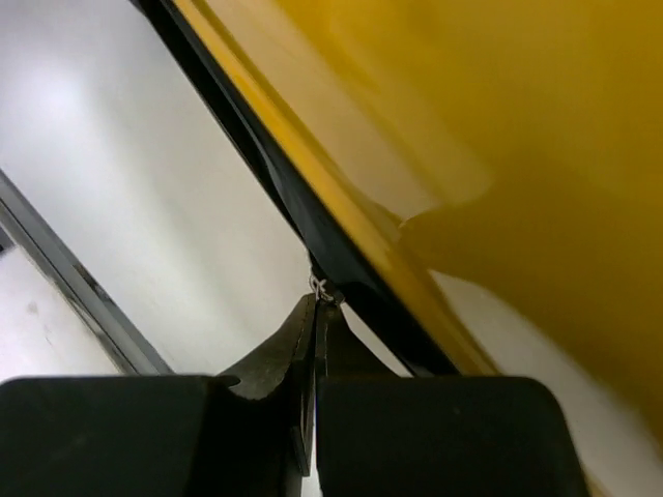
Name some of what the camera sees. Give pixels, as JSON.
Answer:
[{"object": "yellow shell", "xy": [466, 114]}, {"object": "black zipper band", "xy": [276, 181]}]

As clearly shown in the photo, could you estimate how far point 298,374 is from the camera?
0.265ft

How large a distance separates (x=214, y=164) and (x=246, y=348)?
0.421ft

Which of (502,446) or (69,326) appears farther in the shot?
(69,326)

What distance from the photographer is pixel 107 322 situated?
26.3 cm

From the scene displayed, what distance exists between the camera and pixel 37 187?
0.298 m

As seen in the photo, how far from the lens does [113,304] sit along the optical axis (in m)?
0.266

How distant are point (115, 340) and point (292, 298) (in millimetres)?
118

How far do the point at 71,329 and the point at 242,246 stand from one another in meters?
0.124

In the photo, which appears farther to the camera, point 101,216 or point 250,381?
point 101,216

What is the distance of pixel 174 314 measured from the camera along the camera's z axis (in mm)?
259

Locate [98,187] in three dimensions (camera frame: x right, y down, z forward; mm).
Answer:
(-168, -46, 292)

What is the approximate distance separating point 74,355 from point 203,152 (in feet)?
0.516

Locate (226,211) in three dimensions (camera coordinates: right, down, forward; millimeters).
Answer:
(-72, -27, 274)

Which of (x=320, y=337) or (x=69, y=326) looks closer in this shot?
(x=320, y=337)

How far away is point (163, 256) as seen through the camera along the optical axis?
27.1 centimetres

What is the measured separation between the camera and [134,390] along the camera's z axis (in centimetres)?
3.3

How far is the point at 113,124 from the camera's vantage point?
0.305 metres
